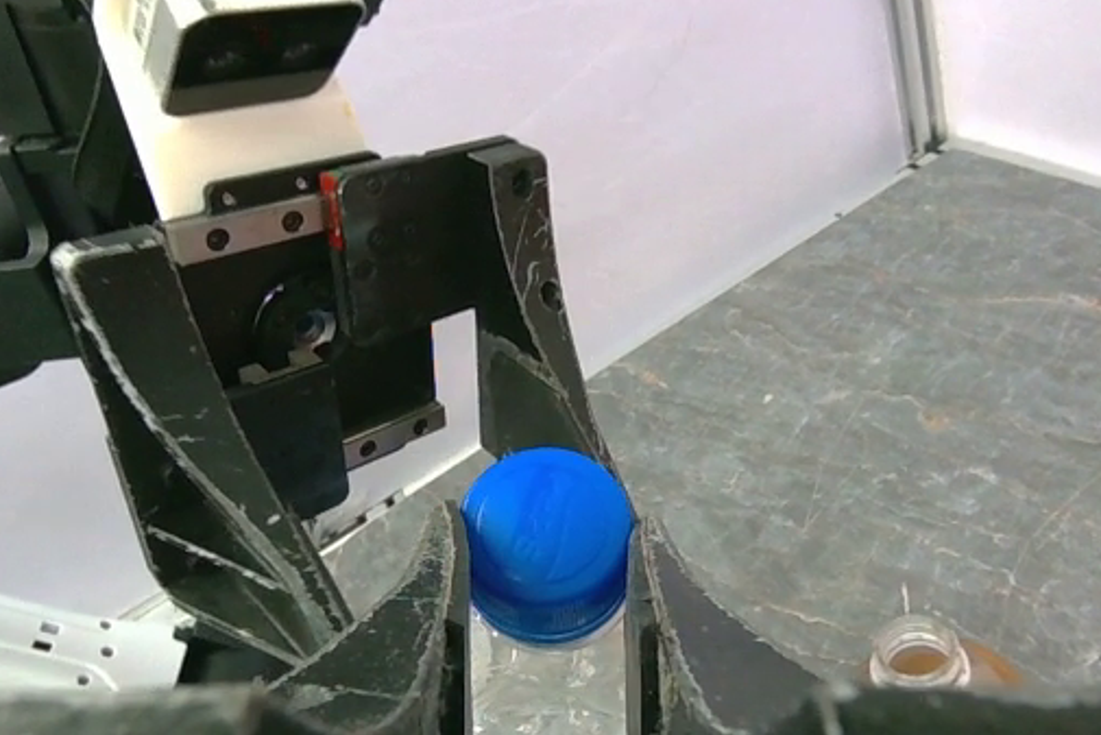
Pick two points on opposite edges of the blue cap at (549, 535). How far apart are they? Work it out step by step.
Real size ≈ 3.2 cm
Opposite edges: (538, 450), (564, 643)
Apparent size = √((564 - 538)² + (643 - 450)²) = 195 px
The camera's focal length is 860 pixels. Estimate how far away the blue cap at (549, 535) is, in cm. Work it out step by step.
Distance from the camera = focal length × real size / apparent size = 860 × 3.2 / 195 = 14.1 cm
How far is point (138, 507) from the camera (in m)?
0.214
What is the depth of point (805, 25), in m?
0.768
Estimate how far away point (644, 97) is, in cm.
74.0
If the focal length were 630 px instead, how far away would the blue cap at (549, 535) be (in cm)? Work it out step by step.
Distance from the camera = focal length × real size / apparent size = 630 × 3.2 / 195 = 10.3 cm
